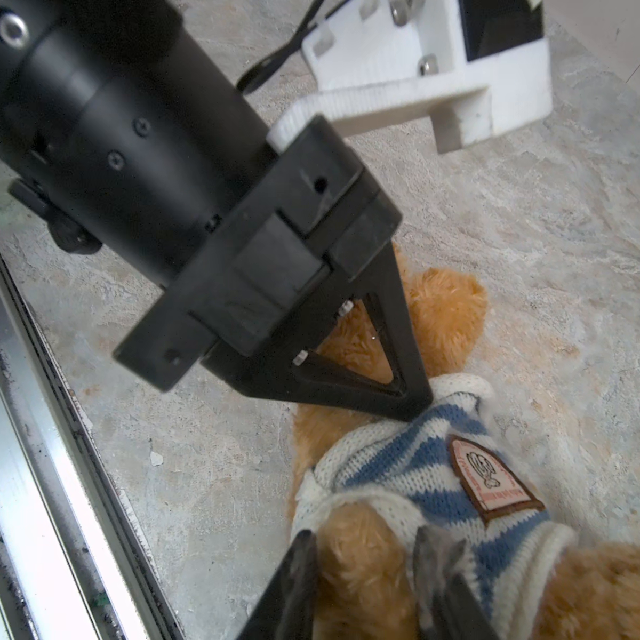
### How much do the fingers need to go left or right to get in line with the teddy bear? Use cm.
0.3 cm to the right.

### Give the up/down error between the gripper's forward axis and the teddy bear, measured in the wrist camera view. Use cm.
0.3 cm down.

### How much does the wrist need to advance for the fingertips to be even with the blue-and-white striped sweater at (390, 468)? Use cm.
3.5 cm.

### How far apart sideways are the gripper tips and the blue-and-white striped sweater, and in what direction? Use cm.
1.3 cm to the right.

